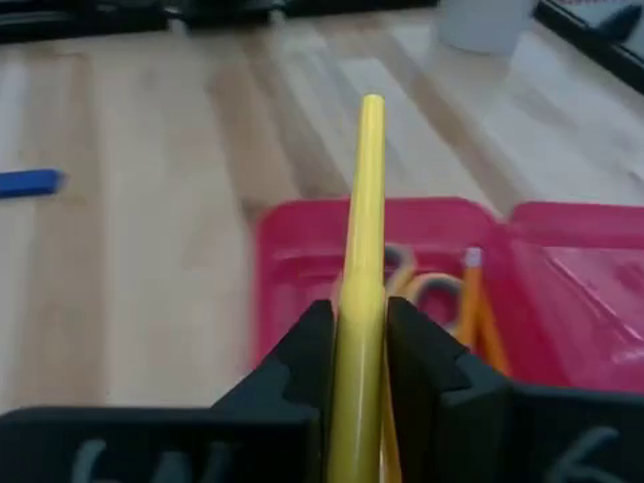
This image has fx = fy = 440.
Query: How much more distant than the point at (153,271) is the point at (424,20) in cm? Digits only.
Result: 30.4
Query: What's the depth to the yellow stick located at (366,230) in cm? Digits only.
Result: 11.8
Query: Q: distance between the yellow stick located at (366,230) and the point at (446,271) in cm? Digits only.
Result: 17.0
